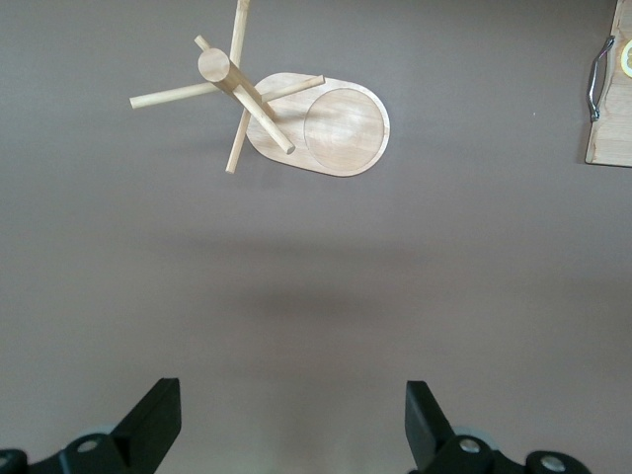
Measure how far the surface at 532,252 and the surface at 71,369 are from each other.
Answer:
79.1 centimeters.
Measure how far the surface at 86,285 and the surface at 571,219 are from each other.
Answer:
78.1 centimeters.
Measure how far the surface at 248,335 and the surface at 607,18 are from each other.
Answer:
70.9 centimeters.
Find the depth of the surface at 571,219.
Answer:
59.5 centimeters.
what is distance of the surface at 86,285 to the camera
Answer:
61.8 centimeters.
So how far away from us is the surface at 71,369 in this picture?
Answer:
64.9 centimeters.
